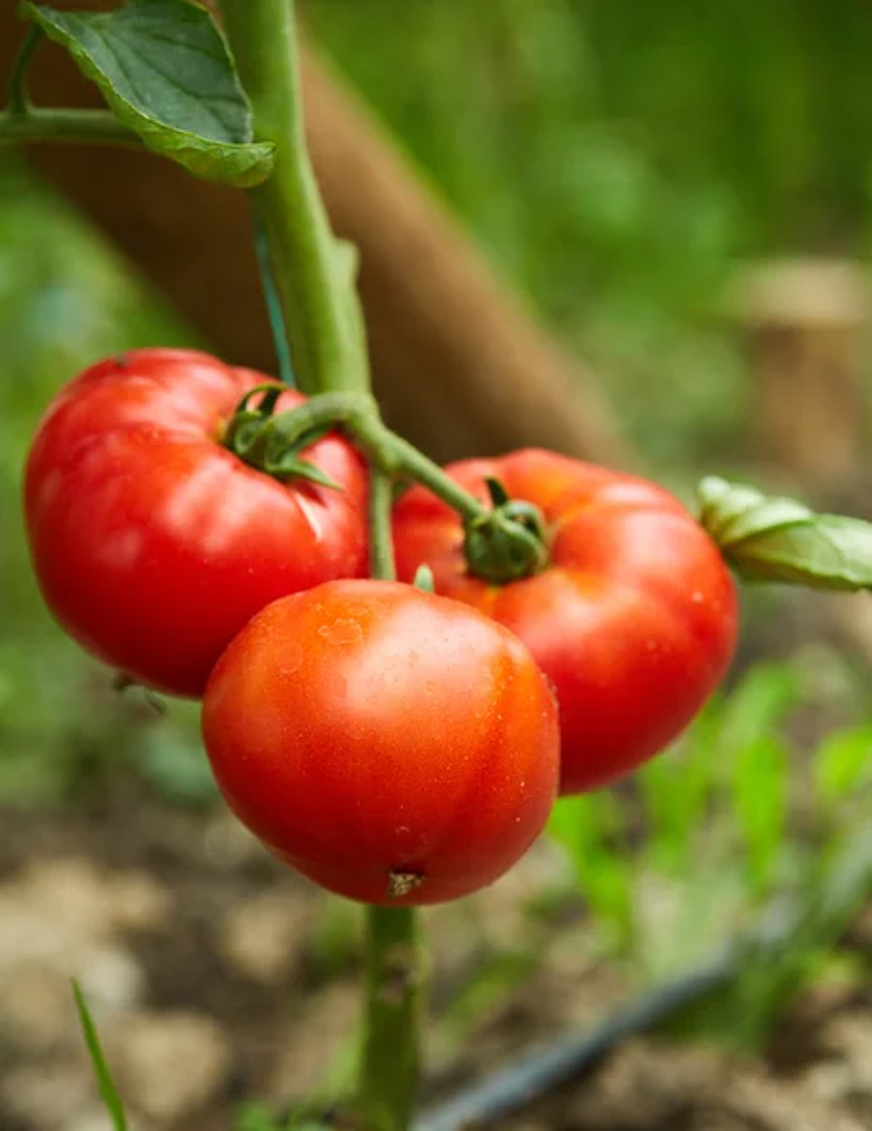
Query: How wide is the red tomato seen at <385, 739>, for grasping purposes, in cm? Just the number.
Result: 7.4
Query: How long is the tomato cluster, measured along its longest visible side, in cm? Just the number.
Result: 14.8
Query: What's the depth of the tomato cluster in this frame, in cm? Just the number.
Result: 42.0
